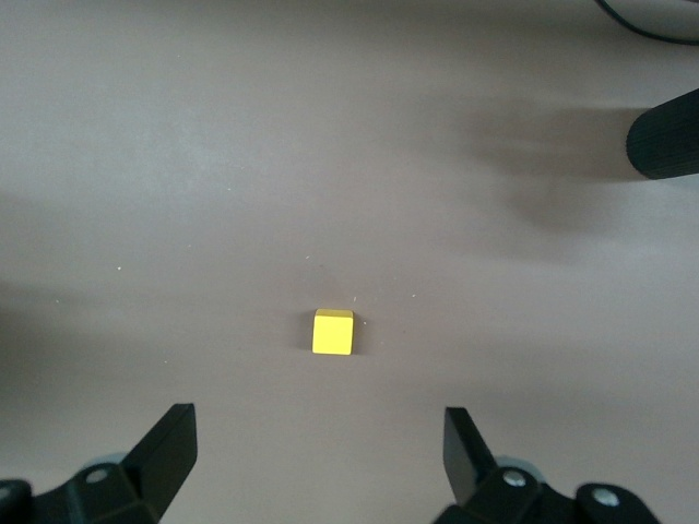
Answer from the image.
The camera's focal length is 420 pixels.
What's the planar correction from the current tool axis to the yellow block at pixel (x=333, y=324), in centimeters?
Move 0.9 cm left and 6.1 cm down.
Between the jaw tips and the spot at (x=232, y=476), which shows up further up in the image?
The jaw tips are further up in the image.
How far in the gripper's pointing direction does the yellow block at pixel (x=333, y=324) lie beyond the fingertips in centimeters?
37.1 cm from the fingertips.
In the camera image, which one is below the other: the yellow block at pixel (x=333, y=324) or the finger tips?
In the camera image, the finger tips are below the yellow block at pixel (x=333, y=324).
